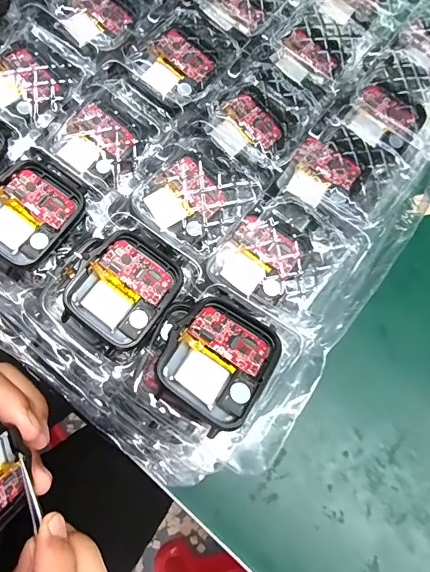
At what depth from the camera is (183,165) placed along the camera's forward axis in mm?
178

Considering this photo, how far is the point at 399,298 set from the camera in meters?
0.29

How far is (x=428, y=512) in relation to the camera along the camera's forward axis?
27.3 cm

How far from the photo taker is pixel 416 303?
11.58 inches

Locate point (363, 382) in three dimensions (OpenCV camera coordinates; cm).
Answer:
(8.6, 5.7, 27.8)

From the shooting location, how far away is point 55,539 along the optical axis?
172 mm

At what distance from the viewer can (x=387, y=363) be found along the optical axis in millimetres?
284

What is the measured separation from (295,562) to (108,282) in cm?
20.1

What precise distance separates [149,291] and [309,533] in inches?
7.25

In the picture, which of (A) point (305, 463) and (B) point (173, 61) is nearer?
(B) point (173, 61)

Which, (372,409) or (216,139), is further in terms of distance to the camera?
(372,409)

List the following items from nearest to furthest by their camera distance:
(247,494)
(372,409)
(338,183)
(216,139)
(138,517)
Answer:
(216,139)
(338,183)
(247,494)
(372,409)
(138,517)

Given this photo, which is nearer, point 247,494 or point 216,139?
point 216,139

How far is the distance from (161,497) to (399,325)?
0.37 meters

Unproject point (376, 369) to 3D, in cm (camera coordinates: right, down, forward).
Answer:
(9.6, 4.9, 28.2)

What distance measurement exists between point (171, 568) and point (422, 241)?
0.87 metres

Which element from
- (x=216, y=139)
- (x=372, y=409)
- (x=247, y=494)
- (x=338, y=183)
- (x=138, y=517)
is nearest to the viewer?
(x=216, y=139)

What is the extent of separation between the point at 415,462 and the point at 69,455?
0.37 m

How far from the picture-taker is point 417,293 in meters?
0.29

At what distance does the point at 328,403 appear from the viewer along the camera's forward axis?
269mm

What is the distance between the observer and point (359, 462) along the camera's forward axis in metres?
0.27

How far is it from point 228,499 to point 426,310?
17.8 cm

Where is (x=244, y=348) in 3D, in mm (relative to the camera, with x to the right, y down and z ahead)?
(7, 22, 158)
